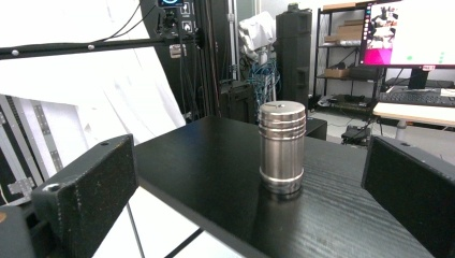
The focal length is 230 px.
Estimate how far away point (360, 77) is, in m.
2.657
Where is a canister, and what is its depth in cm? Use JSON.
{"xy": [281, 146], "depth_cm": 20.1}
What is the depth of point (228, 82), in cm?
229.1
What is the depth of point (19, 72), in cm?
133.9
